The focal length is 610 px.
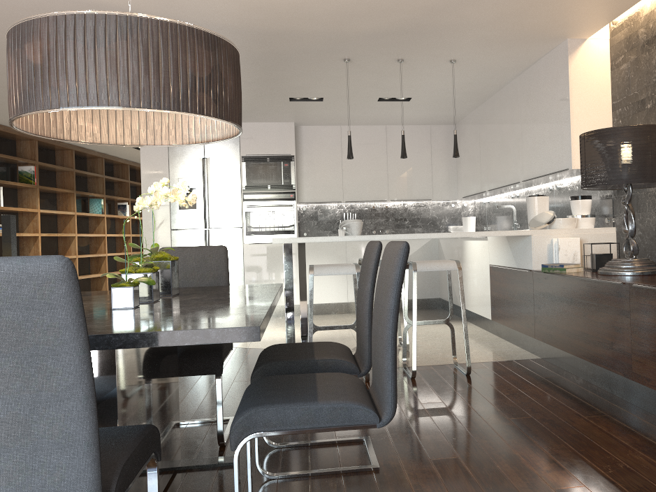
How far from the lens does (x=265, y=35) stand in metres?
4.59

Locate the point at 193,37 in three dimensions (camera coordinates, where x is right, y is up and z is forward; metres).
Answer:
(-0.45, 0.71, 2.13)

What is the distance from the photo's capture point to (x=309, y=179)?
8247 mm

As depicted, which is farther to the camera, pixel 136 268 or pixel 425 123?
pixel 425 123

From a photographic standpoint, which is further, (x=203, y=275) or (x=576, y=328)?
(x=576, y=328)

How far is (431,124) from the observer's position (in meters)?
8.27

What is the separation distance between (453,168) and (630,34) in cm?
404

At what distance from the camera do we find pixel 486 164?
6921mm

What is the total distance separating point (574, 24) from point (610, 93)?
681 mm

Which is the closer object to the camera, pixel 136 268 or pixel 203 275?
pixel 136 268

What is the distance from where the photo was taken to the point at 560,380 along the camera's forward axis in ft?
12.9

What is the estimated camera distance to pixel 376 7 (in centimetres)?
402

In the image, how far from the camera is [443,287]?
25.8ft

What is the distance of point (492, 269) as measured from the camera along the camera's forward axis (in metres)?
5.70

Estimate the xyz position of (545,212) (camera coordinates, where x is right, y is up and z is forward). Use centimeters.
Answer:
(177, 27, 485)

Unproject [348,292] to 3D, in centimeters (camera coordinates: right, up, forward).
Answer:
(28, -60, 802)

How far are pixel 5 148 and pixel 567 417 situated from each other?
7.89 meters

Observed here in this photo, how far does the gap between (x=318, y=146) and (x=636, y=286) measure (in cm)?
563

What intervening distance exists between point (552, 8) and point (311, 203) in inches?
189

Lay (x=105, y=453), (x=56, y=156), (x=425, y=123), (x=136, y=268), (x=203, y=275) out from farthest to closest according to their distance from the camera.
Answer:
(x=56, y=156)
(x=425, y=123)
(x=203, y=275)
(x=136, y=268)
(x=105, y=453)

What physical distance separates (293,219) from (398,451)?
17.7 ft

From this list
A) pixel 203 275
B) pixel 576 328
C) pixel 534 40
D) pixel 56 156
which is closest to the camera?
pixel 203 275

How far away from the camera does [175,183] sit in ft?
26.1
